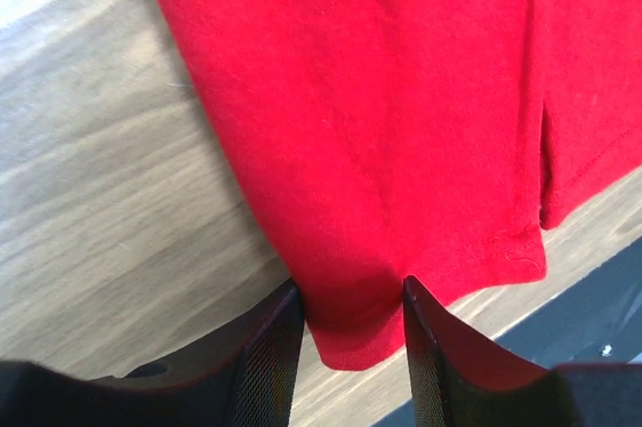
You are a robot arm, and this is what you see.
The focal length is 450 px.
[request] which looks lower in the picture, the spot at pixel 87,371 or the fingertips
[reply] the spot at pixel 87,371
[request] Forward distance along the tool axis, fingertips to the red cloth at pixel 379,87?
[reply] 0.031 m
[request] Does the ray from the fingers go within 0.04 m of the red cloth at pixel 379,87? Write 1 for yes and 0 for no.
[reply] 0
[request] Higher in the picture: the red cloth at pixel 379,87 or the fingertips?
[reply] the red cloth at pixel 379,87
